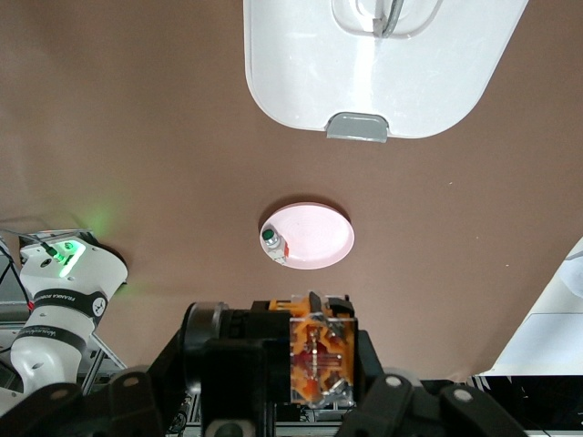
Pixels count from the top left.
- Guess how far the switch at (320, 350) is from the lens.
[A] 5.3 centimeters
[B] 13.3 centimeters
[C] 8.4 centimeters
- B
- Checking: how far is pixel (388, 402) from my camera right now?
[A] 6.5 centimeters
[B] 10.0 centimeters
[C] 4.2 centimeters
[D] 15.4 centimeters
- B
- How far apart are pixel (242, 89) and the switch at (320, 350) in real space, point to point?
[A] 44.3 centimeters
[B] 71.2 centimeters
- A
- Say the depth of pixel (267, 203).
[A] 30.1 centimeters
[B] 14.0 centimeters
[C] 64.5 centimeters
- C
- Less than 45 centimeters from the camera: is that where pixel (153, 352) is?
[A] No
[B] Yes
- A
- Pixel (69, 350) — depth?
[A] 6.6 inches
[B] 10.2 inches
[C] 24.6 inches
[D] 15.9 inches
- C
